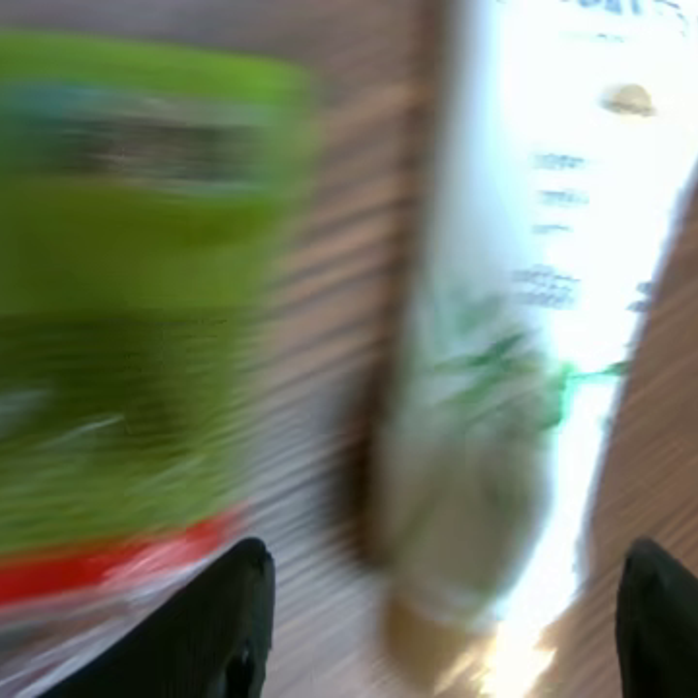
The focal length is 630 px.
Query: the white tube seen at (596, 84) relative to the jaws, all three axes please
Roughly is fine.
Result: Right by 0.03 metres / up by 0.07 metres / forward by 0.05 metres
